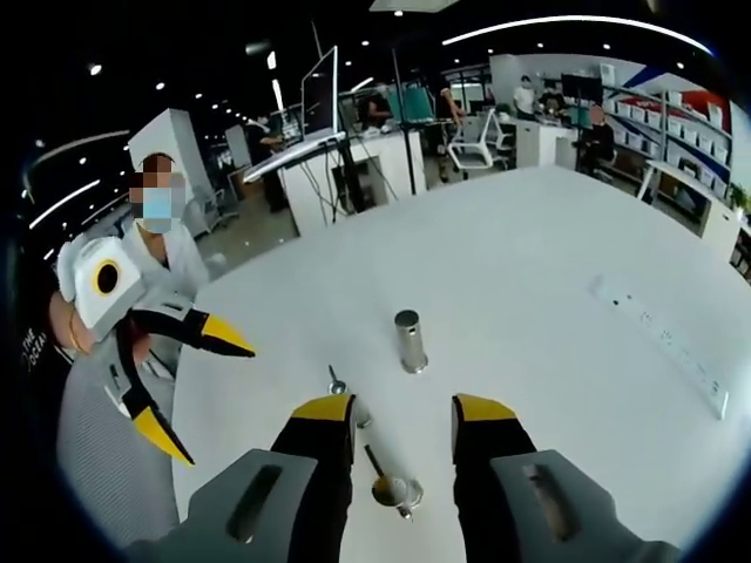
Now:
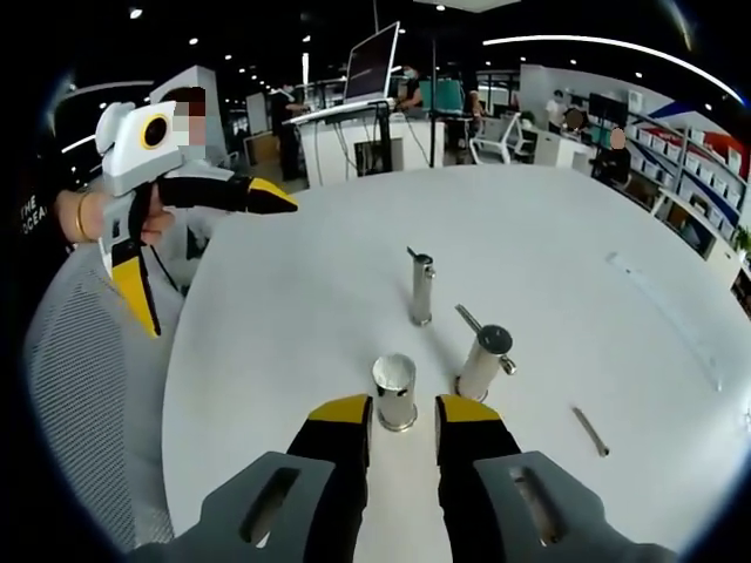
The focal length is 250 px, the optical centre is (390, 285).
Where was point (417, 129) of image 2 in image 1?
[392, 144]
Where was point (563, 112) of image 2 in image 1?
[538, 98]
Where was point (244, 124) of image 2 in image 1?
[228, 158]
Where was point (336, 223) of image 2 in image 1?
[294, 297]
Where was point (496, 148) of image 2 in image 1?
[477, 149]
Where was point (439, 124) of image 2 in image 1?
[413, 136]
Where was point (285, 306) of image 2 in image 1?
[250, 403]
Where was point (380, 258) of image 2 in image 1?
[332, 343]
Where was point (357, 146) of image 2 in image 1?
[335, 170]
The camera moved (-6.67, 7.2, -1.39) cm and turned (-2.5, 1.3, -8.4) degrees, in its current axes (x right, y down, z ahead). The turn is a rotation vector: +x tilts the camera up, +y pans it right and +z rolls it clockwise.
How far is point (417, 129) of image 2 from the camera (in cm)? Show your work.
Match in image 1: (392, 144)
Lens distortion: too large to triangulate
Depth by eye ≈ 170.6 cm
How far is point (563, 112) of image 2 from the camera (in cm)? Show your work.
Match in image 1: (538, 98)
Lens distortion: too large to triangulate
Depth by eye ≈ 253.4 cm
